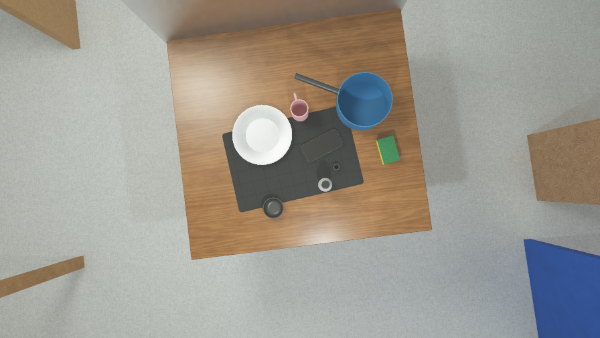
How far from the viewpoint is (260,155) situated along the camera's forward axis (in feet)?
5.023

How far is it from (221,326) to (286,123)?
4.233 feet

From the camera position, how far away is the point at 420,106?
7.175ft

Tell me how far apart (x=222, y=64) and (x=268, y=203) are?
58.2cm

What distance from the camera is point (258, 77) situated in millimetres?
1553

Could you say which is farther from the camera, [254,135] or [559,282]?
[559,282]

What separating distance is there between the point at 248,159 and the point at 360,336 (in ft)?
4.115

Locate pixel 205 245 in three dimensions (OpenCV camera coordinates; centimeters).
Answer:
(-37.0, 29.9, 153.2)

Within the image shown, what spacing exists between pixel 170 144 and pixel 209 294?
870mm

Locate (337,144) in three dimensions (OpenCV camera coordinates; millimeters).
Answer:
(144, -95, 1523)

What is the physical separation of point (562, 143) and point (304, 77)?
133.2 centimetres

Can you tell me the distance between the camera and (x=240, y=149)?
1529 mm

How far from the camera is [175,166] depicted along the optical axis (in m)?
2.219

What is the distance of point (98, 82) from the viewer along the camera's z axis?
2.253 meters

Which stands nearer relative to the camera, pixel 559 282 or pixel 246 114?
pixel 246 114

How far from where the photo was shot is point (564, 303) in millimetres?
1841

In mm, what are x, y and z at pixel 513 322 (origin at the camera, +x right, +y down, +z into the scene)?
(1153, 827, 2122)

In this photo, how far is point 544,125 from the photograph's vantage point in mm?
2160

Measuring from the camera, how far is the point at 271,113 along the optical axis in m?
1.533

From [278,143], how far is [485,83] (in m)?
1.342
